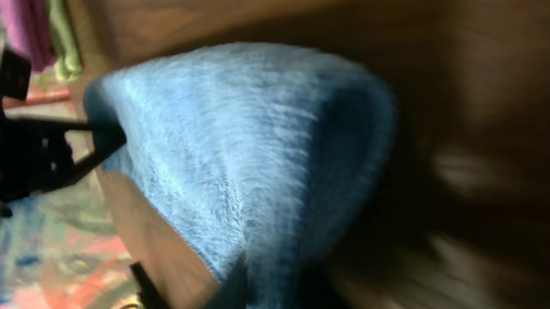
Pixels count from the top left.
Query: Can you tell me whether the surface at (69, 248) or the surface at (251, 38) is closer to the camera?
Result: Of the surface at (69, 248) and the surface at (251, 38), the shallower in depth is the surface at (251, 38).
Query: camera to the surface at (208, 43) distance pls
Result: The z-distance from the camera to the surface at (208, 43) is 12 centimeters.
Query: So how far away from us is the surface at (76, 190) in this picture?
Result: In camera coordinates, the surface at (76, 190) has a depth of 104 centimeters.
